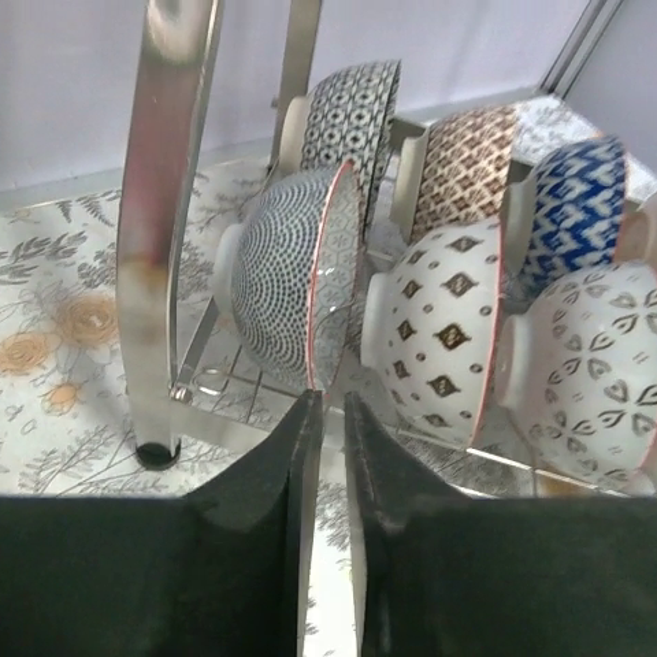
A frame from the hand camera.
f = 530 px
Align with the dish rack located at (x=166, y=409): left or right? left
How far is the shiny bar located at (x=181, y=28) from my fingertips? about 0.109 m
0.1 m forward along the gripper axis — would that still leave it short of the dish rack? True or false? false
